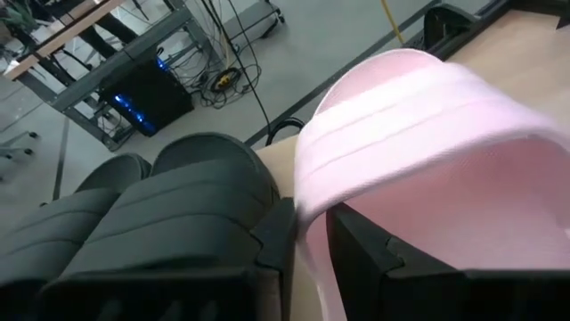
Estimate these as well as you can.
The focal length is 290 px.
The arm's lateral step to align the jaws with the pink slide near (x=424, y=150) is 3.2 cm to the right.
